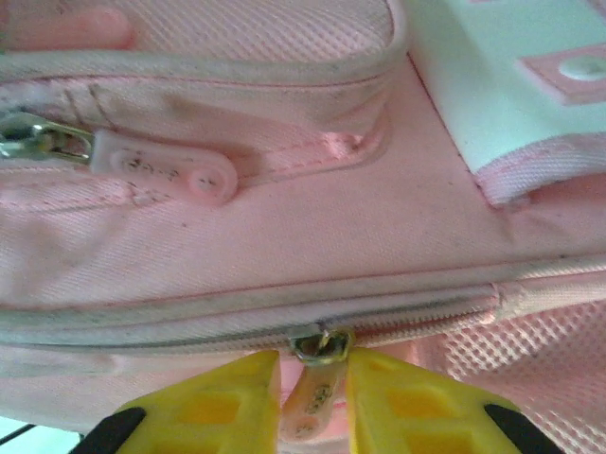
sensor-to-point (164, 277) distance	4 inches
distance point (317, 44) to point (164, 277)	3 inches
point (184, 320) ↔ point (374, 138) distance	3 inches
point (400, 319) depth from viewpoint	4 inches
